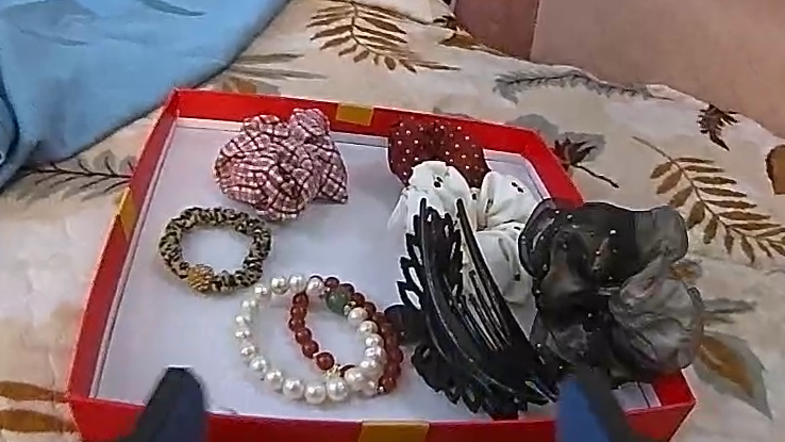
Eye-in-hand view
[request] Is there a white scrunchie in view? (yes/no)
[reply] Yes
